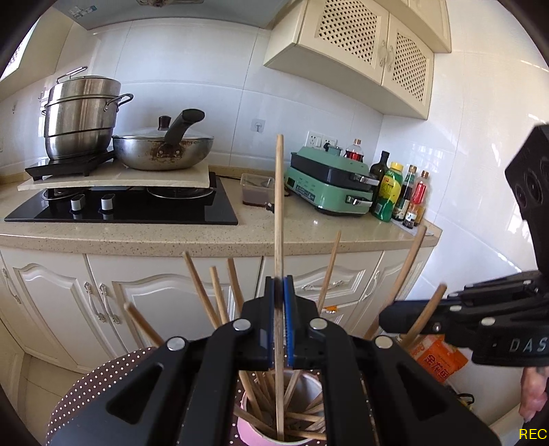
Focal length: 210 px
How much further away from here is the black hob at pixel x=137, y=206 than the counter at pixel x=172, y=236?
about 7.1 cm
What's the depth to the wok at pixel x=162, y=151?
about 41.3 cm
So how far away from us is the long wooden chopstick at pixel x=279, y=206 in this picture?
about 13.3 cm
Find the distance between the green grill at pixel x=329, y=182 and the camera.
about 62.6 cm
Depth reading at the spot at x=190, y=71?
about 64.1 cm
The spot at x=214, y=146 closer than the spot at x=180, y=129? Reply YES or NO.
NO
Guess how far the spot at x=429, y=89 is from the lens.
about 68.2 cm
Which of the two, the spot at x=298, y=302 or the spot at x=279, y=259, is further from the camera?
the spot at x=279, y=259
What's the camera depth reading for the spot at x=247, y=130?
about 85.1 cm
